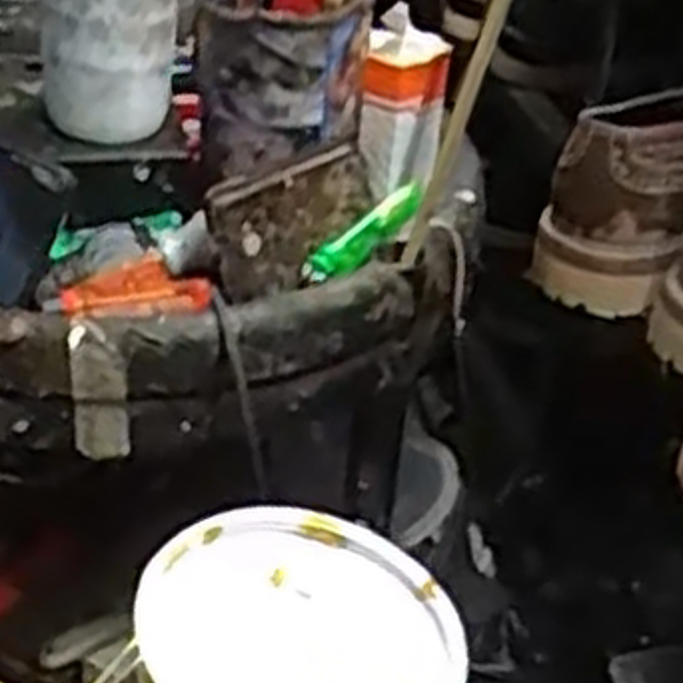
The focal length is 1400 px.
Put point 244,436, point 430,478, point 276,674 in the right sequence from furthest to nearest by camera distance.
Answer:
point 430,478
point 244,436
point 276,674

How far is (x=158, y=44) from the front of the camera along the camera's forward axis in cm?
69.0

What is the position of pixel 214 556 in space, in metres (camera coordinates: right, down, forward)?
(-0.044, 0.075, 0.485)

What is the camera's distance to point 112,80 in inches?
27.28

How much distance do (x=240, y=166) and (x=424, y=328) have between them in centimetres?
12.3

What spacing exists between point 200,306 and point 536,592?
49.5 centimetres

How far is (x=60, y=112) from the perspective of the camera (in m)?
0.715

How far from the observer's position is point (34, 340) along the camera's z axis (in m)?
0.627

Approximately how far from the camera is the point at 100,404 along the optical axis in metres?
0.636

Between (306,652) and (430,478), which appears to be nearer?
(306,652)

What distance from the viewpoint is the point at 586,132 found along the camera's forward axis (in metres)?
0.752

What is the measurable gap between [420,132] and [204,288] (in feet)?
0.495

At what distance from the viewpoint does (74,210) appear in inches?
27.90

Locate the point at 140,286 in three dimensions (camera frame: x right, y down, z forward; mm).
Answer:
(-96, -26, 662)

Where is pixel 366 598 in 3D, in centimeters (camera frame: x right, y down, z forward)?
(0.9, 8.9, 48.4)

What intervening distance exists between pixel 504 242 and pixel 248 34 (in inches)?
18.04

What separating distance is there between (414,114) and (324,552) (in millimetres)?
293

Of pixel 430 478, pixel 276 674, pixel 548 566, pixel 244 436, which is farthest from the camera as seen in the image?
pixel 548 566

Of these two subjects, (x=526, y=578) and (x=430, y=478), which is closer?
(x=430, y=478)

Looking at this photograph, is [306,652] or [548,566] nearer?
[306,652]

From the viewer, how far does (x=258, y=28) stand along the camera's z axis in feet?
2.188

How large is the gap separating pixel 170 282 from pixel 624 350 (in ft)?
1.557

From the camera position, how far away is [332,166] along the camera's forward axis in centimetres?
69.8
